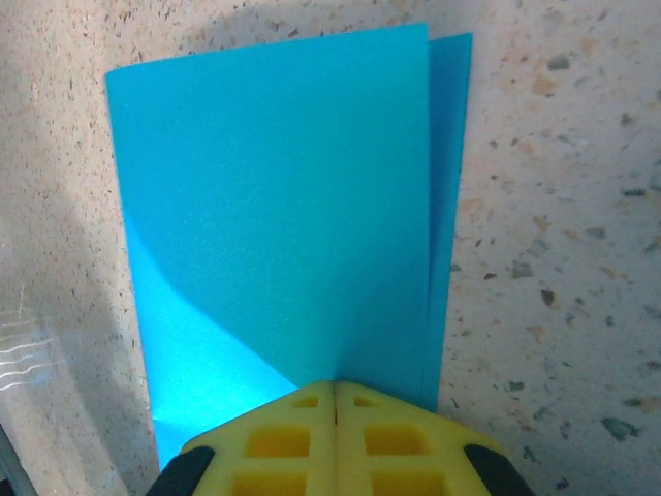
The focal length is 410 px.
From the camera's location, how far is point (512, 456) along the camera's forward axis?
70mm

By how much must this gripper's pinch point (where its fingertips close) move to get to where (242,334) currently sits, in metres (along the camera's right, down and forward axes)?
(-0.024, -0.014, 0.010)

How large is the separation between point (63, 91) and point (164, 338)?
15.3 cm

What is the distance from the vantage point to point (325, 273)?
8.6 centimetres

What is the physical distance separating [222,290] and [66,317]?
0.18 meters

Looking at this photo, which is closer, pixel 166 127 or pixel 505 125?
pixel 505 125

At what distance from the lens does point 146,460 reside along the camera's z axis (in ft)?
0.57

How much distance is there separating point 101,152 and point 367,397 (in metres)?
0.16

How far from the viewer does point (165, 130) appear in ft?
0.34

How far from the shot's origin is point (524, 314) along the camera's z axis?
0.07 m

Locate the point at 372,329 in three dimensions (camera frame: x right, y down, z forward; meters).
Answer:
(0.008, 0.016, 0.082)

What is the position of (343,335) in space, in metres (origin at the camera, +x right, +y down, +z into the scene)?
(0.002, 0.018, 0.086)

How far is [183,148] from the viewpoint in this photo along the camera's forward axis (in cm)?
10.0

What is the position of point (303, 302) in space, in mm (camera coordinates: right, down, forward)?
(-6, 11, 90)

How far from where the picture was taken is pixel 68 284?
0.722 ft

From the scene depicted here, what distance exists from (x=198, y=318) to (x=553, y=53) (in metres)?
0.10

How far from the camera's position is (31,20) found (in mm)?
218

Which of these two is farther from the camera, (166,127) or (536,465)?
(166,127)

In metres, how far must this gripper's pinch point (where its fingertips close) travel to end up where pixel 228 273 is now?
0.04

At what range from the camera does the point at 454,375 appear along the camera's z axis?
0.08 meters

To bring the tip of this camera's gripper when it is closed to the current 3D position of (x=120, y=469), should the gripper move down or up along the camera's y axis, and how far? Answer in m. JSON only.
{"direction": "down", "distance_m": 0.071}

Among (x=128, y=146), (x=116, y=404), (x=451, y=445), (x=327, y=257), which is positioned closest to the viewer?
(x=451, y=445)

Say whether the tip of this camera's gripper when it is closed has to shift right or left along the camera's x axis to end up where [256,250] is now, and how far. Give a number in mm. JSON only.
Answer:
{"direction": "left", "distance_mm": 19}

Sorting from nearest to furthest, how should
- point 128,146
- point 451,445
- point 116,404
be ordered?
point 451,445
point 128,146
point 116,404

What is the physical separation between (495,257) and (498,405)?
2.6cm

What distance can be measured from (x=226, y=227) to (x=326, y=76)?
1.69 inches
